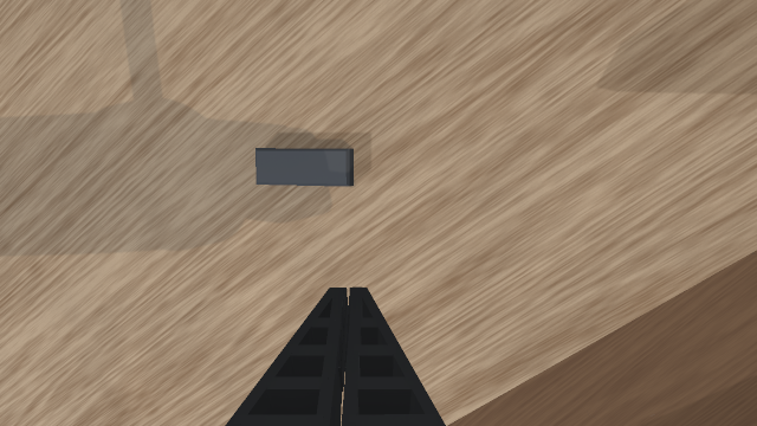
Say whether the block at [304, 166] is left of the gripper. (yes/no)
yes

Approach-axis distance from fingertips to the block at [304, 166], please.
approximately 9.9 centimeters

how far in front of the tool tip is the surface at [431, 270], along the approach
approximately 6.7 centimeters

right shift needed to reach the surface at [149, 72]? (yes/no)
no

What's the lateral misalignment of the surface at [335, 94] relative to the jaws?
left 1.3 centimeters

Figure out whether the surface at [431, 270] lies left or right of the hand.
right

